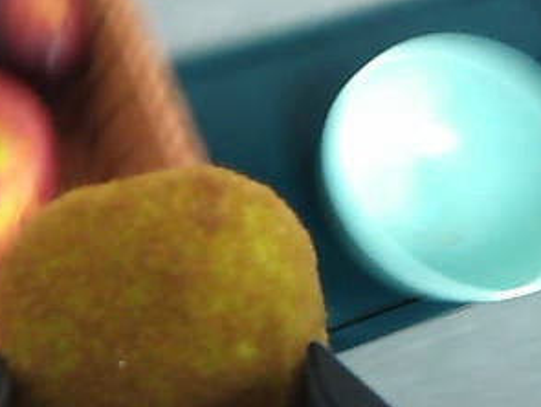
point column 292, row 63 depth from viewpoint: 438 mm
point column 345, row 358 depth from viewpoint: 397 mm
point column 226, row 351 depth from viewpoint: 107 mm
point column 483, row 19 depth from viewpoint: 481 mm
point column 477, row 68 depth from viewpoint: 407 mm
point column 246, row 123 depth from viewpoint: 419 mm
